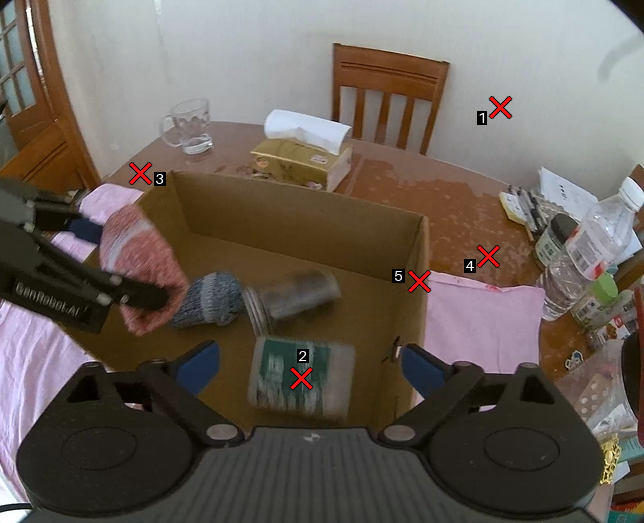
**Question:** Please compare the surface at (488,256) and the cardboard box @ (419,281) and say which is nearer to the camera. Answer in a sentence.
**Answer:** The cardboard box @ (419,281) sits closer.

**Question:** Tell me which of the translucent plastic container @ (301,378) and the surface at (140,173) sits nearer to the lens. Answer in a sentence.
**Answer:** That would be the translucent plastic container @ (301,378).

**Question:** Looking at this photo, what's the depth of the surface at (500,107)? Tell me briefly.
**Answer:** About 0.800 meters from the camera.

